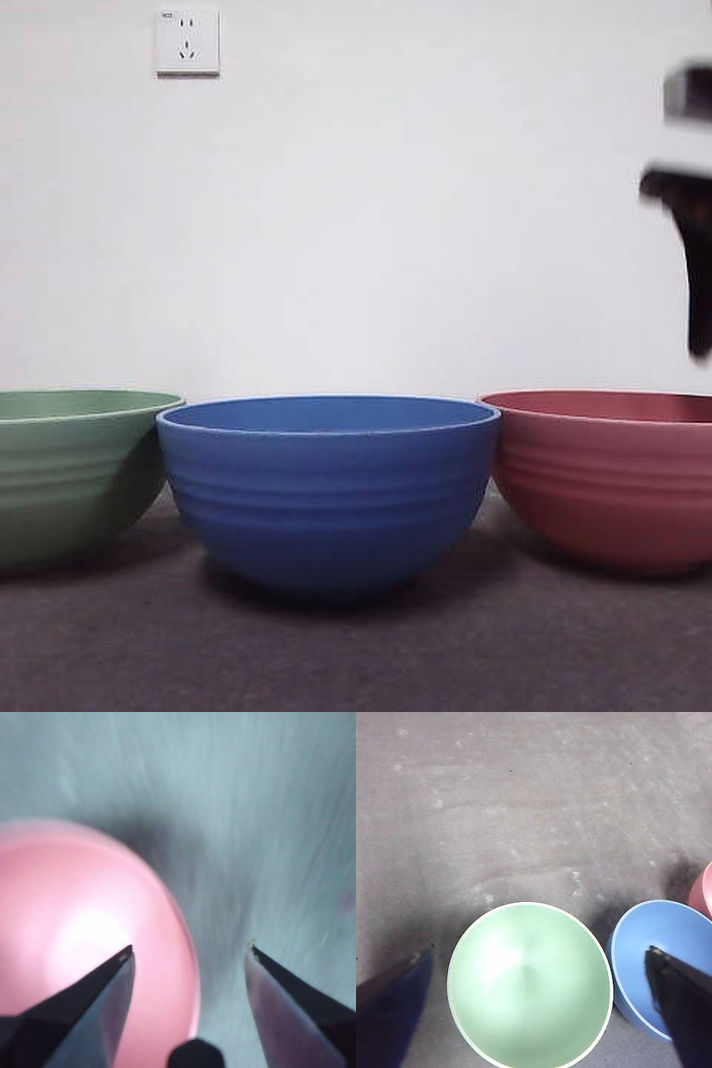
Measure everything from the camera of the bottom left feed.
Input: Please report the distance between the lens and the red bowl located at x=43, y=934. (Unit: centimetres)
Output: 22.1 cm, roughly.
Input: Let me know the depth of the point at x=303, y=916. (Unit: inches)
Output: That's 8.6 in.
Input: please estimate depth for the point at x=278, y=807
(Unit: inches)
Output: Its depth is about 8.8 in.
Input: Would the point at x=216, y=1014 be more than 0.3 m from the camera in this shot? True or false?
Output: false
